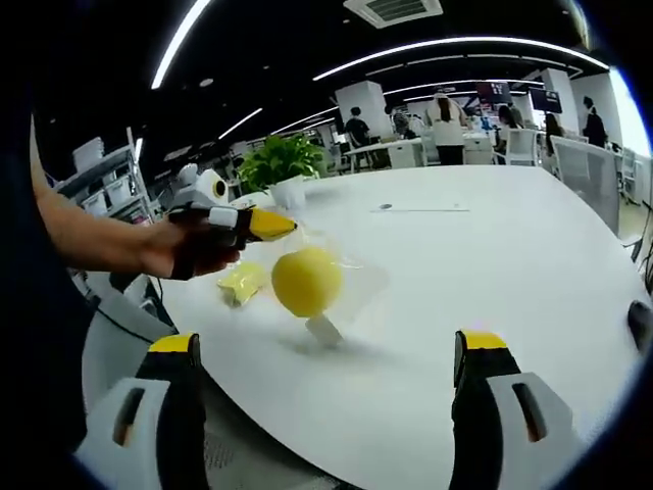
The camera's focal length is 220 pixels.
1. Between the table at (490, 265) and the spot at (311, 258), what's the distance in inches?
~12 in
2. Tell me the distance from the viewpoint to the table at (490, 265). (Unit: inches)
~11 in
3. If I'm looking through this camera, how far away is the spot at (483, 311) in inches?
~8 in
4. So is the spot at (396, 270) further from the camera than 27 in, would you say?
no
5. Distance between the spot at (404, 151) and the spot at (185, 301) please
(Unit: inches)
~128 in
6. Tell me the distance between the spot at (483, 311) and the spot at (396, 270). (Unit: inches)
~7 in
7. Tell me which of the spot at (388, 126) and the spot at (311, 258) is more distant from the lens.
the spot at (388, 126)
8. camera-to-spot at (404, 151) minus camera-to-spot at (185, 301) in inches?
~96 in
